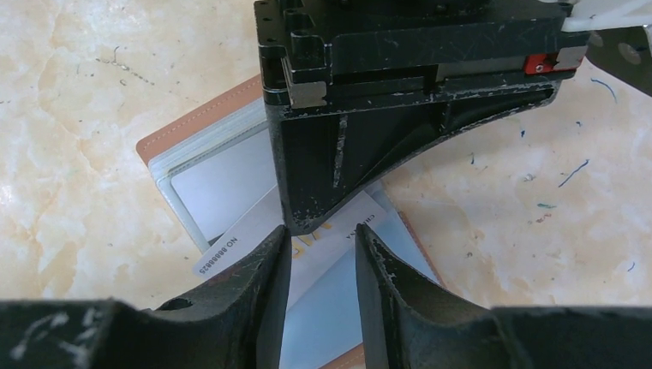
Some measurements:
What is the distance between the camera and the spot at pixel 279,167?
approximately 0.132 m

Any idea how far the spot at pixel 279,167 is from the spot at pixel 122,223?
approximately 0.113 m

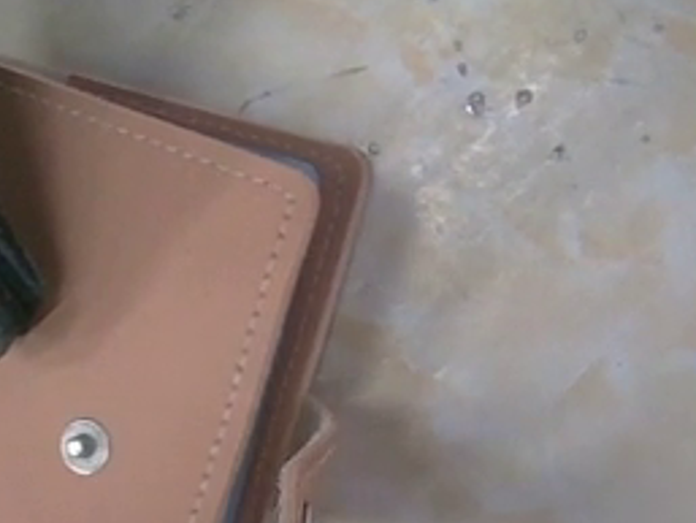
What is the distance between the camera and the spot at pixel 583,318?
approximately 0.187 m

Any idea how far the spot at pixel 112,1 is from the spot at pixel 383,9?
approximately 0.049 m

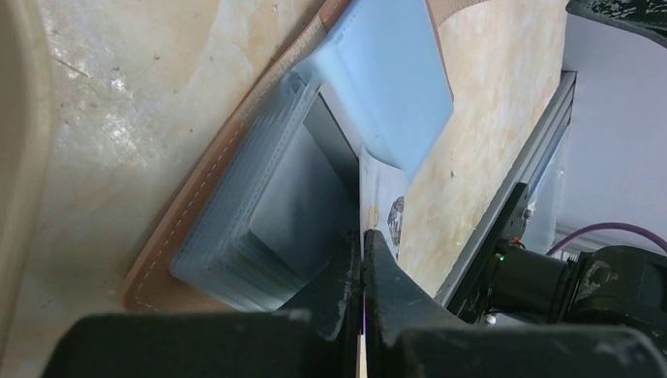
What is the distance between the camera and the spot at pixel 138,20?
approximately 0.097 m

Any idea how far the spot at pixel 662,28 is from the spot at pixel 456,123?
approximately 0.139 m

